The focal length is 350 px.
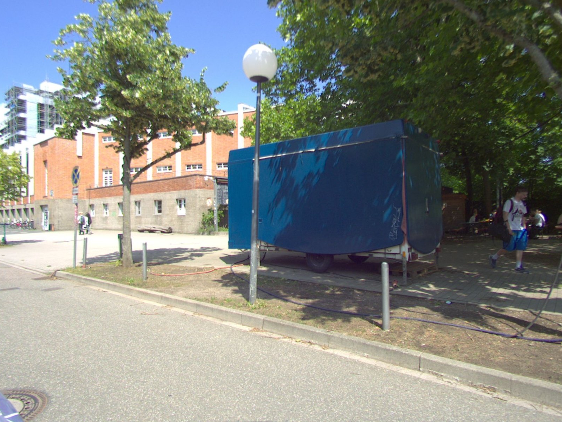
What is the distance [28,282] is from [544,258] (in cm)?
1353

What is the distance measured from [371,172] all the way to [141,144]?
859 centimetres

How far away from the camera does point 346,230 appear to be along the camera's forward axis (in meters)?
7.20

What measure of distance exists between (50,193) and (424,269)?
36788 mm

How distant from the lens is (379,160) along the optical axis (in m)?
6.78

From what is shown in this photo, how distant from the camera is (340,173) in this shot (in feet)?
23.8

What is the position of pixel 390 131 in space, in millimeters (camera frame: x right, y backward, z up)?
(2056, -6700, 1449)

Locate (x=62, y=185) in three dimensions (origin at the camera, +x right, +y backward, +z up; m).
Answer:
(-21.56, -33.39, 2.46)

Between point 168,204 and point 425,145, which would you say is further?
point 168,204

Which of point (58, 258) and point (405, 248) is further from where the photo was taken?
point (58, 258)

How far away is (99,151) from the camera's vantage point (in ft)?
118

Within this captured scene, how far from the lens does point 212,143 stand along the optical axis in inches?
1314

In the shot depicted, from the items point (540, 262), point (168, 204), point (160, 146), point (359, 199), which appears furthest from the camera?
point (160, 146)

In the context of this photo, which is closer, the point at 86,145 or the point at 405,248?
the point at 405,248

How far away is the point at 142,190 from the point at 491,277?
26.5 metres

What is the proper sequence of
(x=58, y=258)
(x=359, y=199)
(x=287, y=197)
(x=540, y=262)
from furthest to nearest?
(x=58, y=258) > (x=540, y=262) > (x=287, y=197) > (x=359, y=199)

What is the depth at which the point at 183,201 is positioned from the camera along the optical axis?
25.4 metres

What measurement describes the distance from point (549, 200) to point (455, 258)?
16.1 metres

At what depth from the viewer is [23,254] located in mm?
15394

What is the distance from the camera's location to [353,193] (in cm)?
709

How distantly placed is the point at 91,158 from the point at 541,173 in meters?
38.2

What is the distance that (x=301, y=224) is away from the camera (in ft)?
25.7

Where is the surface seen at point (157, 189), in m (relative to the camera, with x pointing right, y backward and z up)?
(-9.71, -27.18, 1.68)
